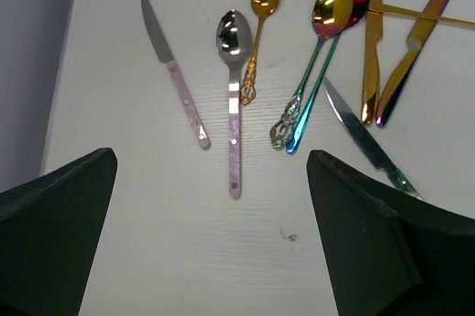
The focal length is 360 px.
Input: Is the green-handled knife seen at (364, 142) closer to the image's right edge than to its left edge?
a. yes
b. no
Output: a. yes
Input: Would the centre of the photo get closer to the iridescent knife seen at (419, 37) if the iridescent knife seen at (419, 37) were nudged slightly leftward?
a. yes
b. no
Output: a. yes
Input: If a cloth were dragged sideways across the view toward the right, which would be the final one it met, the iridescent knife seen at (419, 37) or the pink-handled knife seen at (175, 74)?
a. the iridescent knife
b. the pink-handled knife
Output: a. the iridescent knife
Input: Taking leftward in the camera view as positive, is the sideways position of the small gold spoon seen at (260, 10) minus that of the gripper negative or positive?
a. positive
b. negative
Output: b. negative
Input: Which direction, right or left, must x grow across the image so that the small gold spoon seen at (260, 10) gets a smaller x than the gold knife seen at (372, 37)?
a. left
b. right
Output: b. right
